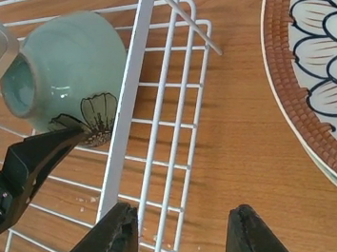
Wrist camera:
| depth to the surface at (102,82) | 281 mm. |
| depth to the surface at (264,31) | 194 mm. |
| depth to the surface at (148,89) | 329 mm. |
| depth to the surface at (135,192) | 321 mm. |
